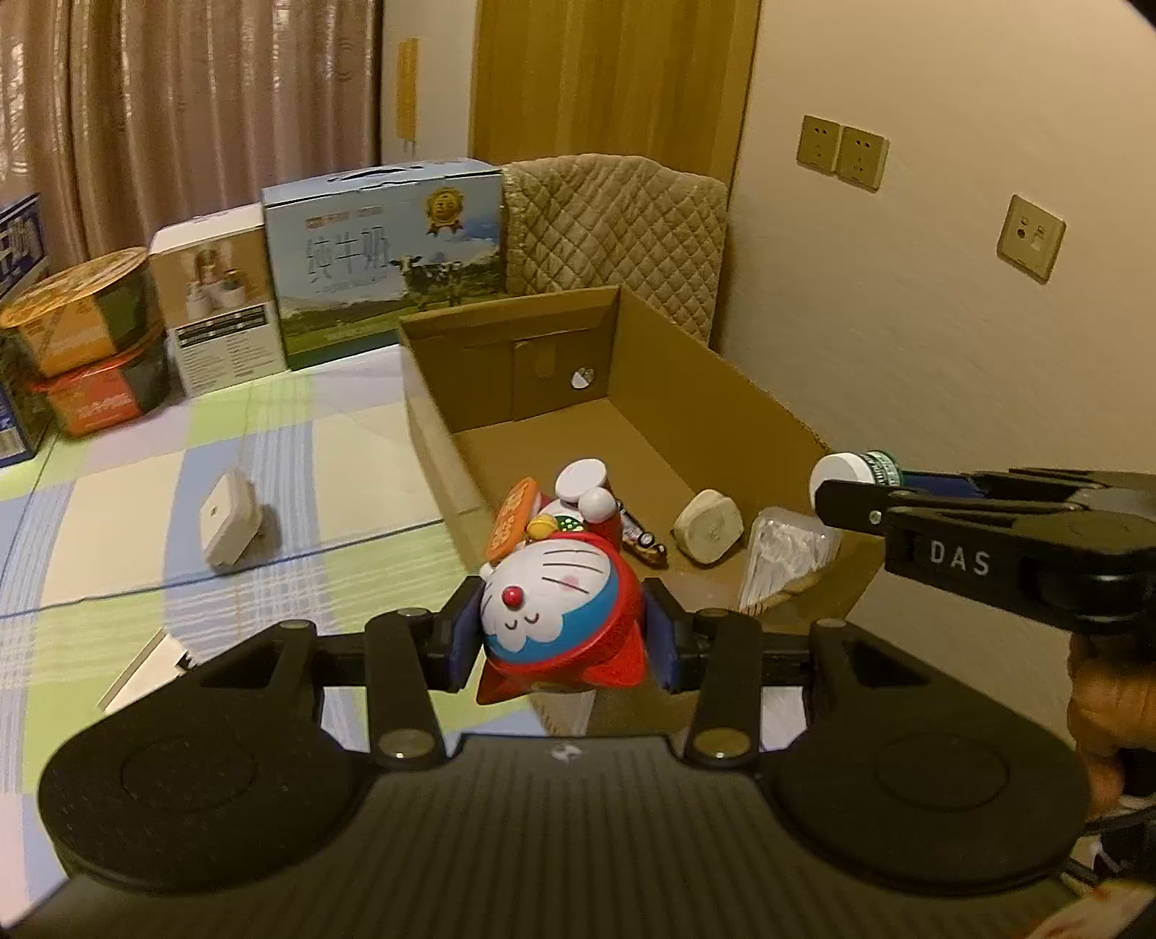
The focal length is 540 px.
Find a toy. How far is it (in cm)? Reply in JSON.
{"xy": [563, 601], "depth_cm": 12.3}
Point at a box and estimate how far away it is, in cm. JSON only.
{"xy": [367, 245], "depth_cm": 52.7}
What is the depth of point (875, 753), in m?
0.051
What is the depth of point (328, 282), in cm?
52.7
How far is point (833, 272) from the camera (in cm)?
75.5
